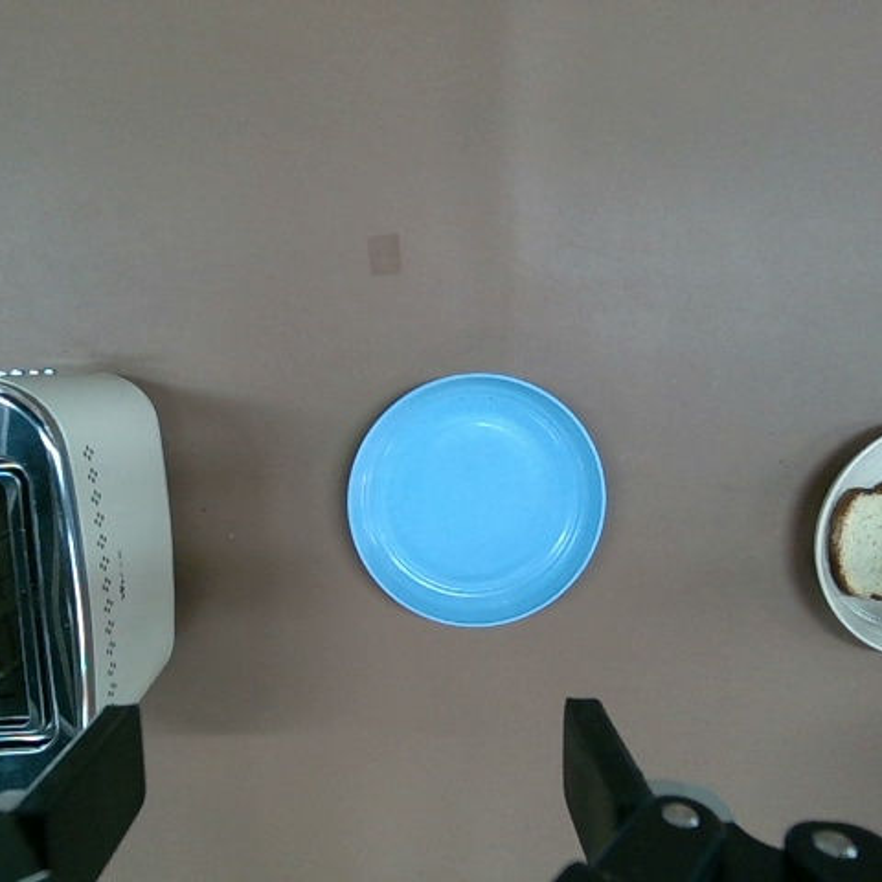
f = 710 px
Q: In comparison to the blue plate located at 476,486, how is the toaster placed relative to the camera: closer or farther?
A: Closer
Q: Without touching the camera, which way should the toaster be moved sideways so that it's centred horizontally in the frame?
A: Right
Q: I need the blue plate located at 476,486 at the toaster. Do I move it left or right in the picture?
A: Left
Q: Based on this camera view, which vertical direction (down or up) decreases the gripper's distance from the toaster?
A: Up
